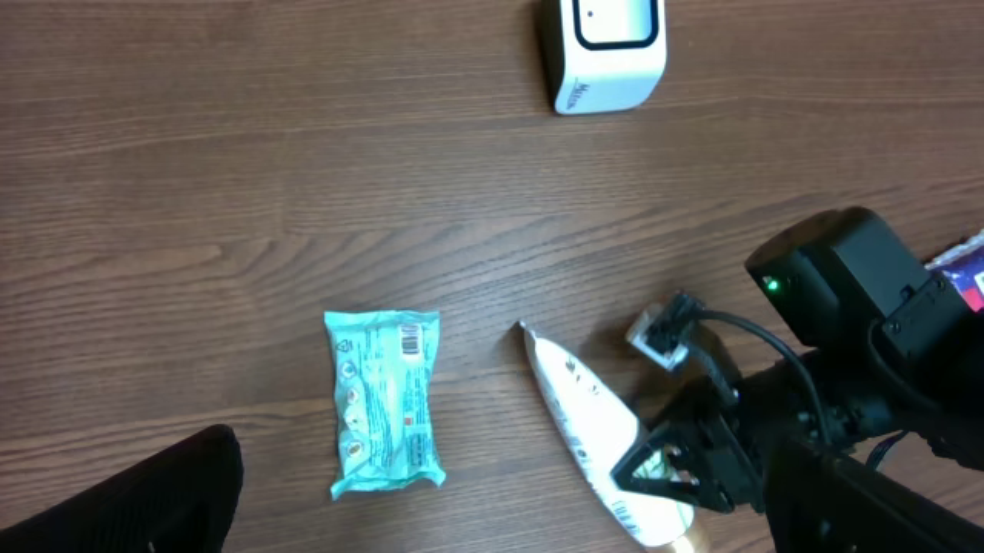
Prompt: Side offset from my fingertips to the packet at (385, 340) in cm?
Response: 8.1 cm left.

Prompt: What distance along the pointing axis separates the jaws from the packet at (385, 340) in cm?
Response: 23.9 cm forward.

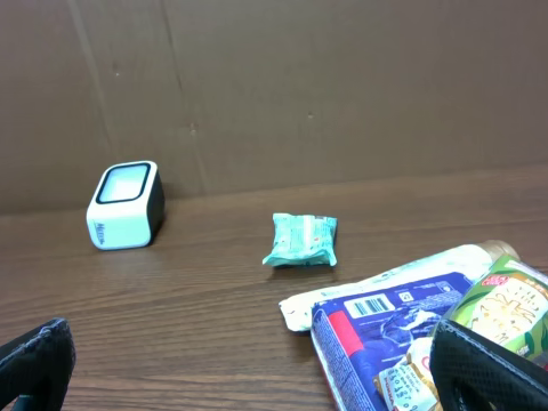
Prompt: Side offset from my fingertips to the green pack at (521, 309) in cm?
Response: 14.5 cm right.

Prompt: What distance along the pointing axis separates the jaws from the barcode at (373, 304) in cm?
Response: 14.7 cm forward.

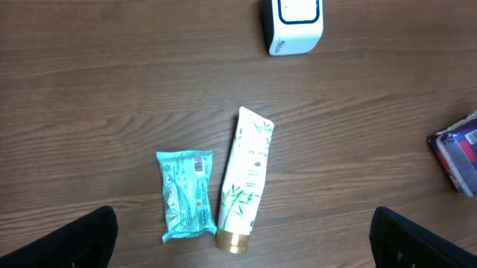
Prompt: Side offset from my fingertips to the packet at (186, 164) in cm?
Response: 8.1 cm left.

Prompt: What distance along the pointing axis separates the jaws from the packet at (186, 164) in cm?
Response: 24.0 cm forward.

